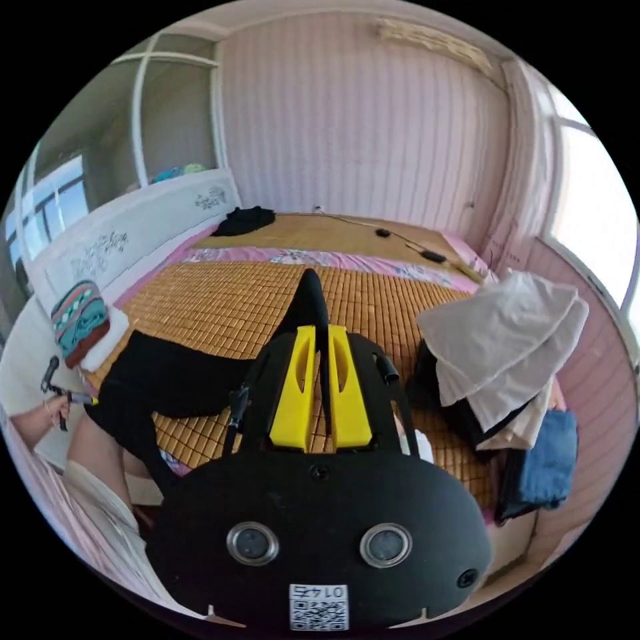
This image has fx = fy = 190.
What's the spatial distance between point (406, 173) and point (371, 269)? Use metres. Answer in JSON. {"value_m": 1.511}
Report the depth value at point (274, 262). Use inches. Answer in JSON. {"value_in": 43.0}
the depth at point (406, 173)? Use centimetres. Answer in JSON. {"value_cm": 148.8}
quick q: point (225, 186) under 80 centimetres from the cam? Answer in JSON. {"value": false}
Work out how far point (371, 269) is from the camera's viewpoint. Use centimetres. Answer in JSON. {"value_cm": 103.8}
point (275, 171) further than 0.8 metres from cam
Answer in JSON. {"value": true}
